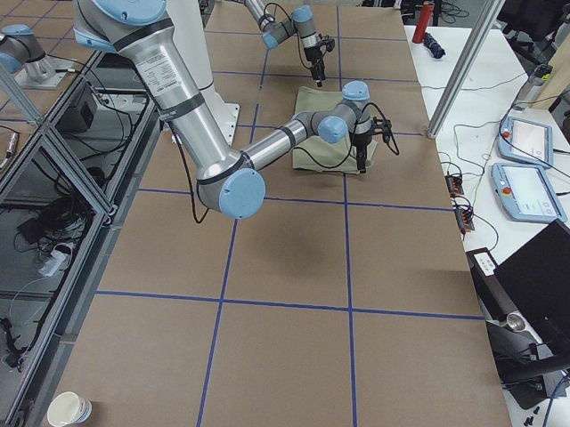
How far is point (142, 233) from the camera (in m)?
1.155
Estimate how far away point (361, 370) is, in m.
0.909
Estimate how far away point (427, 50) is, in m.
2.026
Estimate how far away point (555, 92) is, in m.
1.637
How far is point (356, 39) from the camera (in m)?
1.909
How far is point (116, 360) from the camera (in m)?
0.922
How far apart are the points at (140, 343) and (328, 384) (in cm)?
54.2
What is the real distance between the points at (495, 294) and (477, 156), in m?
0.711
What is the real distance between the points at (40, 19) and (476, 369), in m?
2.905
